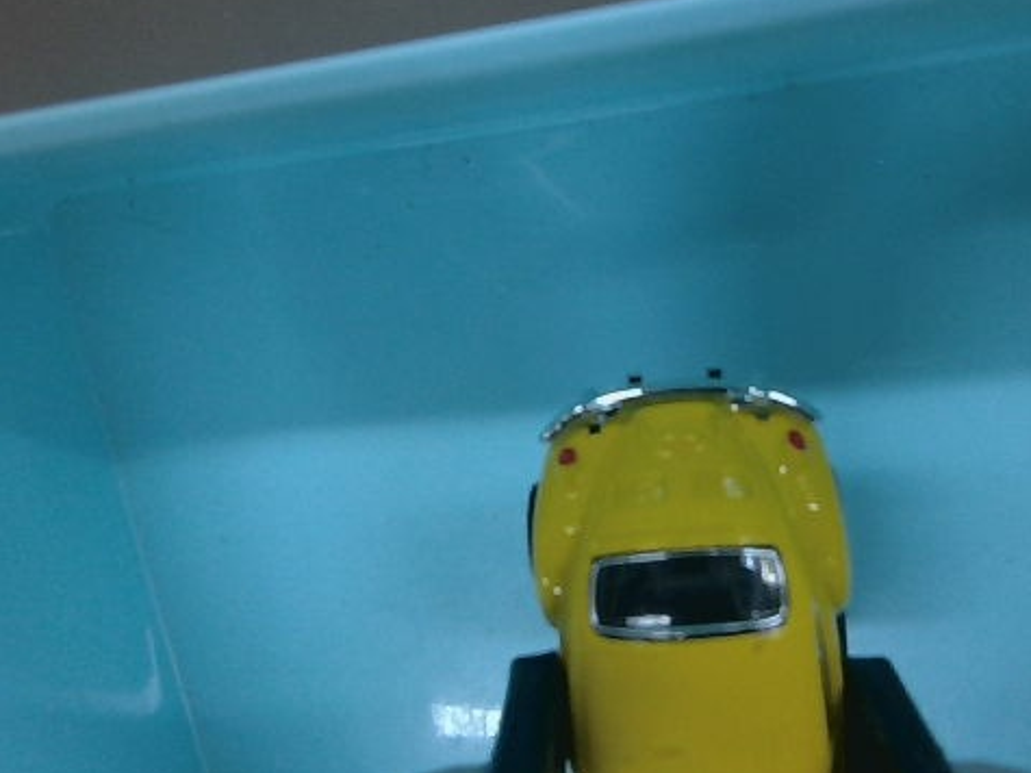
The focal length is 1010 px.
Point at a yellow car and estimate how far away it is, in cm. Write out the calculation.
Position in the image: (689, 526)
Edges: (560, 640), (840, 622)
Span in pixels = sqrt((840 - 560)^2 + (640 - 622)^2) = 281 px
Real span ≈ 4.2 cm
Depth = focal length * real span / span in pixels = 1010 * 4.2 / 281 = 15.1 cm
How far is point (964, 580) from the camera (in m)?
0.208
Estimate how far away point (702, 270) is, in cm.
19.8
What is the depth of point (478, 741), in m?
0.245
